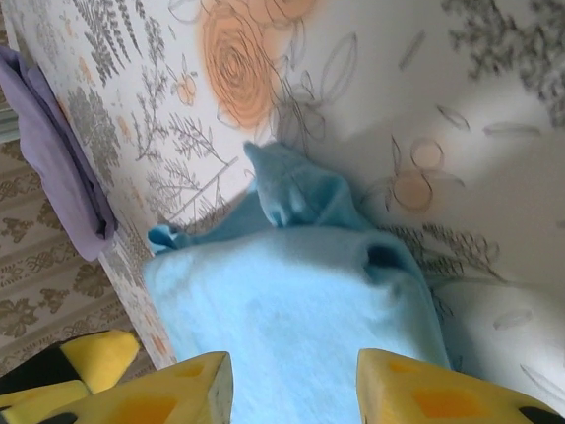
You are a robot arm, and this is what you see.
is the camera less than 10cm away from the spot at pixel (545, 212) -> yep
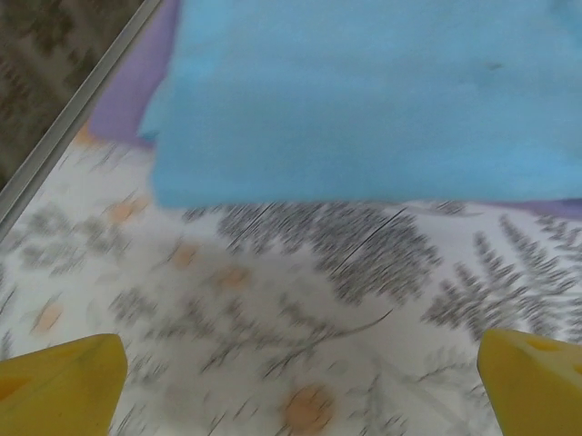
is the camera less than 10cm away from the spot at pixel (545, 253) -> nope
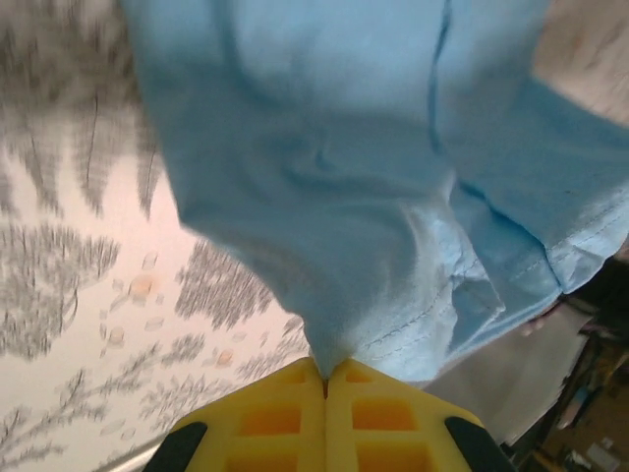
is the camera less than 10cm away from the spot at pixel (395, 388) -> yep
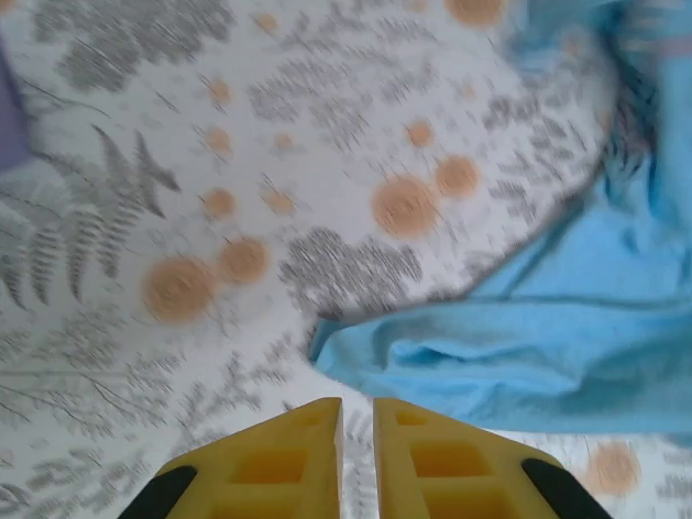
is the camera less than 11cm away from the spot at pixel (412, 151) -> nope
